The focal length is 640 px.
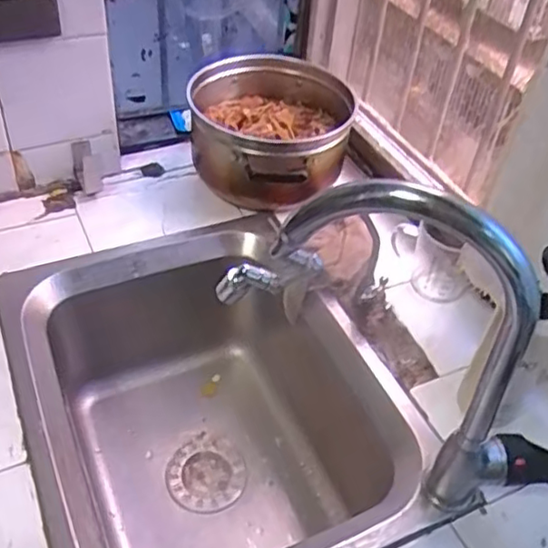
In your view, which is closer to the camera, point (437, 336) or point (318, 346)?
point (437, 336)

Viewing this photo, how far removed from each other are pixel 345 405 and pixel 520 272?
61.9 centimetres

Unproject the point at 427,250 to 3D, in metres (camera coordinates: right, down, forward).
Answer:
(0.197, -0.030, 0.828)

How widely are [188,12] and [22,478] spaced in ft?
2.513

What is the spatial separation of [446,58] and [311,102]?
0.221 m

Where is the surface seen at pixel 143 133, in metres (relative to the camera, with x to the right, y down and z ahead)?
(-0.220, -0.237, 1.082)

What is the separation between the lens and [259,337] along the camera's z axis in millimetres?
1007

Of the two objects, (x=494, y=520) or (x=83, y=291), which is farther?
(x=83, y=291)

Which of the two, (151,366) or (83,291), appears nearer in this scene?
(83,291)

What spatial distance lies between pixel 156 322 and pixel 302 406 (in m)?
0.298

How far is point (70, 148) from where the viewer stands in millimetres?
923

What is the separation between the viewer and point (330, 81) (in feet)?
3.299

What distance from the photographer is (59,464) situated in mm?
649

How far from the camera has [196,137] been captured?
0.958m

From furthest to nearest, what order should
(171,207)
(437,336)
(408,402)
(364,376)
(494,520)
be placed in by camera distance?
(364,376)
(171,207)
(437,336)
(408,402)
(494,520)

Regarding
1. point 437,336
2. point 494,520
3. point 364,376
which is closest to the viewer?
point 494,520

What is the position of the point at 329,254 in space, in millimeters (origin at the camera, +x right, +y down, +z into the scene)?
(74, -26, 860)

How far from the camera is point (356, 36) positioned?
44.72 inches

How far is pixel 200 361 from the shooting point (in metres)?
0.976

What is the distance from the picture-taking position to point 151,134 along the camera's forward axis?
1083mm

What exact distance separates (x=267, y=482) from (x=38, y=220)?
47.2 centimetres

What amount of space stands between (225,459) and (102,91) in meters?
0.558

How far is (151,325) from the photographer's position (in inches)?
35.81
